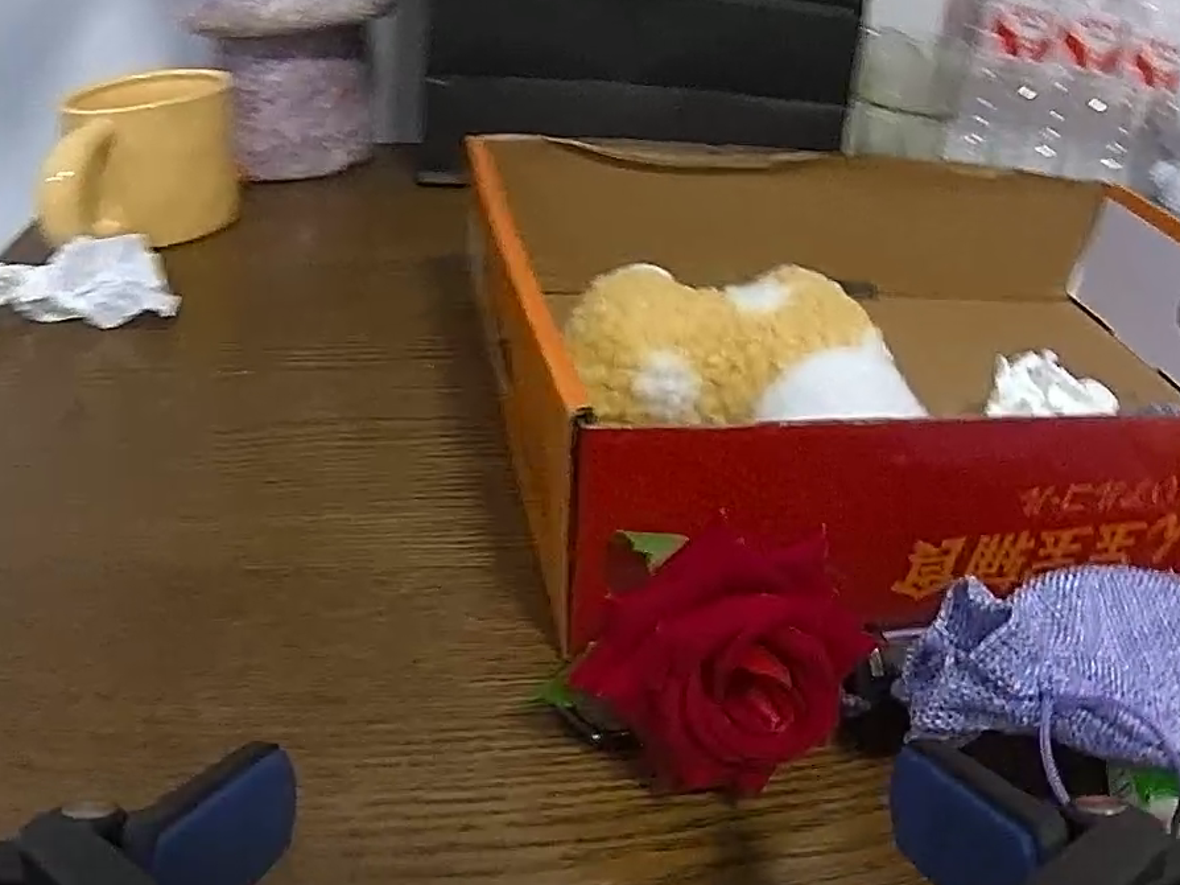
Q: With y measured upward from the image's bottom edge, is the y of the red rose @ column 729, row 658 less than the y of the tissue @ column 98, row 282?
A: yes
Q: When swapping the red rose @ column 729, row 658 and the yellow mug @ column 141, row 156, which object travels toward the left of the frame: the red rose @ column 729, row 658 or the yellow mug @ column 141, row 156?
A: the red rose
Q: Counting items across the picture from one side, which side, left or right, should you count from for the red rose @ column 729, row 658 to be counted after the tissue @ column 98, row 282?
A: left
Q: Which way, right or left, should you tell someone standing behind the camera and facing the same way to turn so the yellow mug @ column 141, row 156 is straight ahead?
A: left
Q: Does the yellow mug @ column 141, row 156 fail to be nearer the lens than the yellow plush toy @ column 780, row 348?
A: yes
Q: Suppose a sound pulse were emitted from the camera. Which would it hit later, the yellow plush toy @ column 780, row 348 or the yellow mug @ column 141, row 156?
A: the yellow mug
